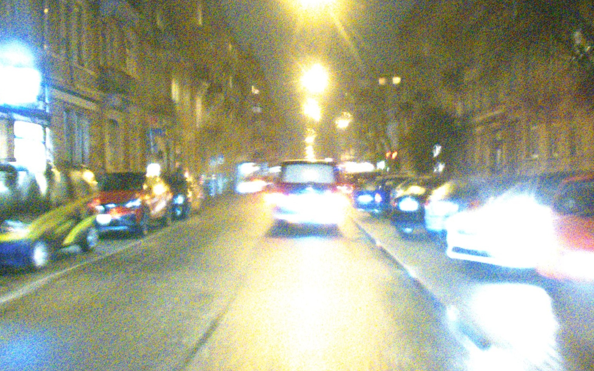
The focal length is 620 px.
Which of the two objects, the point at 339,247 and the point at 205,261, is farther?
the point at 339,247

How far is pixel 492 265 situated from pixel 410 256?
2925 mm

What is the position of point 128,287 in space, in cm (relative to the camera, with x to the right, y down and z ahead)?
(-236, 135, 887)

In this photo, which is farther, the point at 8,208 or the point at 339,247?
the point at 339,247

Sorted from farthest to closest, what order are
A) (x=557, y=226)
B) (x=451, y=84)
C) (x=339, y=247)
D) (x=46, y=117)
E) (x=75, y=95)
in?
(x=451, y=84) → (x=75, y=95) → (x=46, y=117) → (x=339, y=247) → (x=557, y=226)

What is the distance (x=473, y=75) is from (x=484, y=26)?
30273mm

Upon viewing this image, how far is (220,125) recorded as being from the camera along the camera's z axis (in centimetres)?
5249

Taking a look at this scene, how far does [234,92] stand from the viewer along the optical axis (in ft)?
225

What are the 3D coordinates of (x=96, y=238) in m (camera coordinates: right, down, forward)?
(-3.88, 0.98, 12.30)

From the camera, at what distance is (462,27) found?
51.6 ft

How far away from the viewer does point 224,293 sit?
8.33 meters

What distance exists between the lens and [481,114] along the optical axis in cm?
4218

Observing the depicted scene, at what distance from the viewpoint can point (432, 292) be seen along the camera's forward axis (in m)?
8.42

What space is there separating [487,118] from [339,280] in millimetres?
33511

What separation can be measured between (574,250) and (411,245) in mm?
6723

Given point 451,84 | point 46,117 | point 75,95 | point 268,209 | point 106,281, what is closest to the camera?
point 106,281

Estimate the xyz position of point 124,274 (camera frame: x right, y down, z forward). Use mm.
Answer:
(-2712, 1330, 9966)

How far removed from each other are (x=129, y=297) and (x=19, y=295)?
1.43 meters

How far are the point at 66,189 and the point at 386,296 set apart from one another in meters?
6.16

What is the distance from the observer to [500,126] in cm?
3693

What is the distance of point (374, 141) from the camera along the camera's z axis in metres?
67.2

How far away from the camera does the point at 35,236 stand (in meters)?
9.66

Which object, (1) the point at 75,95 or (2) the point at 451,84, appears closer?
(1) the point at 75,95
